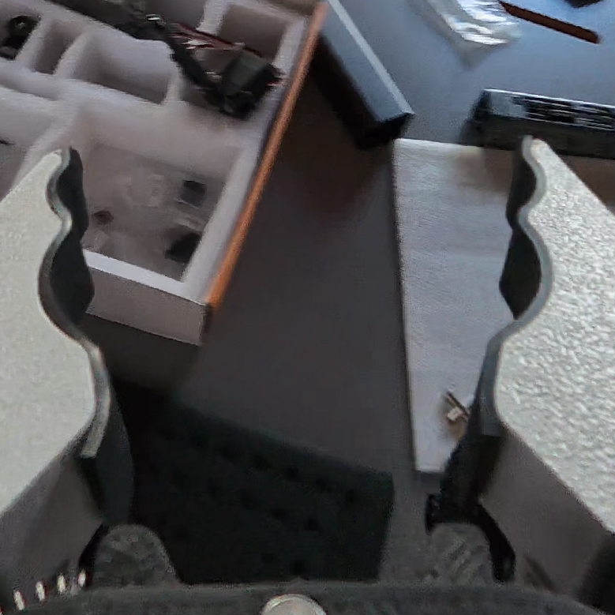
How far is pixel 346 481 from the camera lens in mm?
434

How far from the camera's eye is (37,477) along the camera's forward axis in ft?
0.230

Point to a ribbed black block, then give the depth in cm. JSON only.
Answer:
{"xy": [567, 114], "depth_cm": 55.3}

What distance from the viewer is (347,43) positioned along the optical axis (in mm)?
538

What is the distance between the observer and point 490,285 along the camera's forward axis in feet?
1.704

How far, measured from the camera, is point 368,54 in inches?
21.51

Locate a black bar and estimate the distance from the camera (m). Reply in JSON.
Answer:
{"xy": [361, 85], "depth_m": 0.522}

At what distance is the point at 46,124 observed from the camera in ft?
1.437
